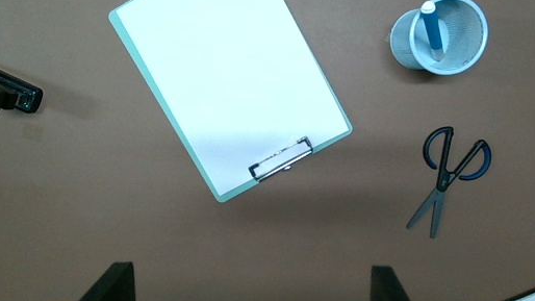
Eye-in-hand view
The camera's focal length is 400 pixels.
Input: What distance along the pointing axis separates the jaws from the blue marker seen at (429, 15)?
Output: 294 millimeters
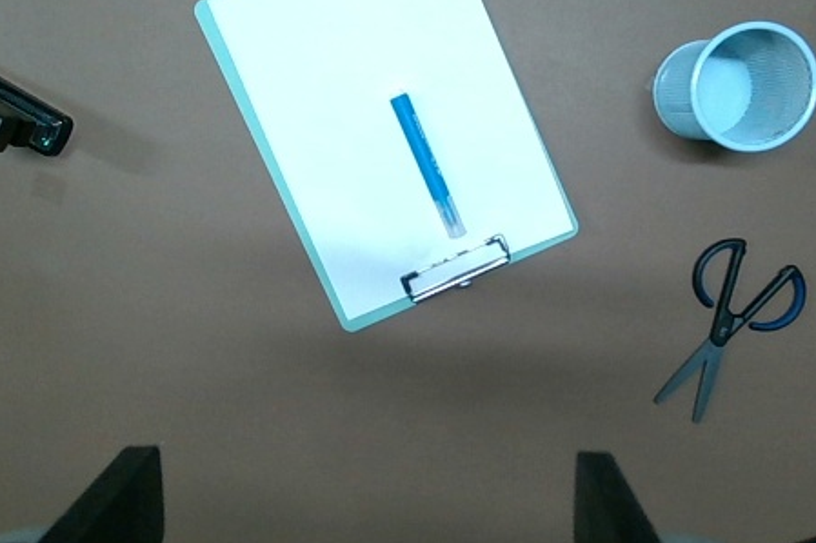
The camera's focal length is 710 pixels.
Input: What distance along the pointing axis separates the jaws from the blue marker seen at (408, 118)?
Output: 432 millimeters
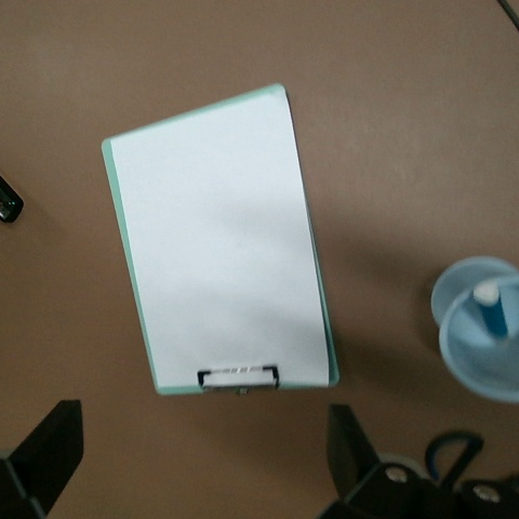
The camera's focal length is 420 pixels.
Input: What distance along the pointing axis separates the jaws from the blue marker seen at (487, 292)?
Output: 110 millimeters
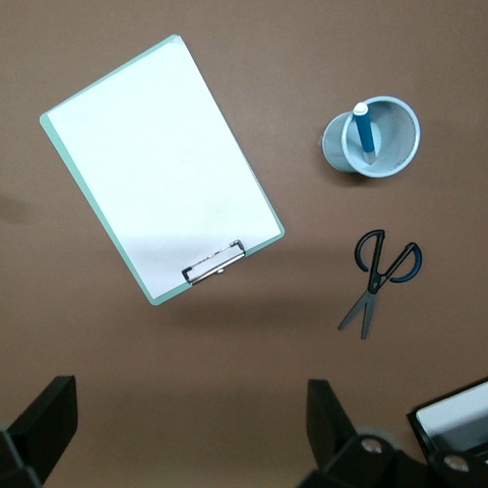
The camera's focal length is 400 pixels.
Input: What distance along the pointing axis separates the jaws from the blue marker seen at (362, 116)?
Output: 281 millimeters
